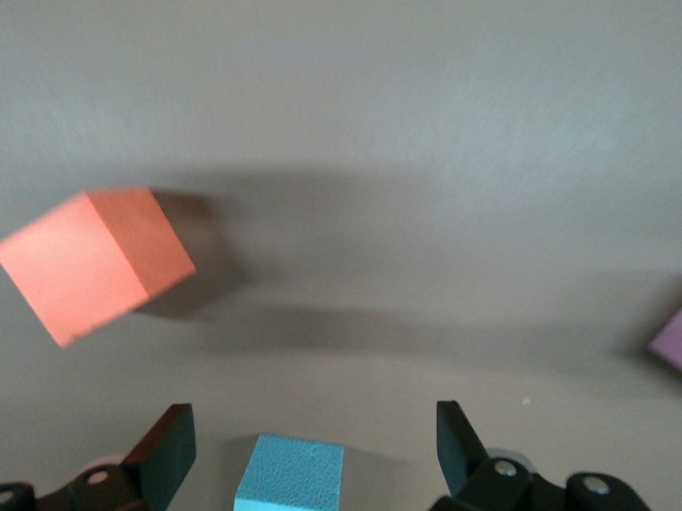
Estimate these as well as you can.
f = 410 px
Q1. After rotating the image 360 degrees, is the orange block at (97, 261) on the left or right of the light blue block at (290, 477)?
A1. left

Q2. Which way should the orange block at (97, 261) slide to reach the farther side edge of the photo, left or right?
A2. right

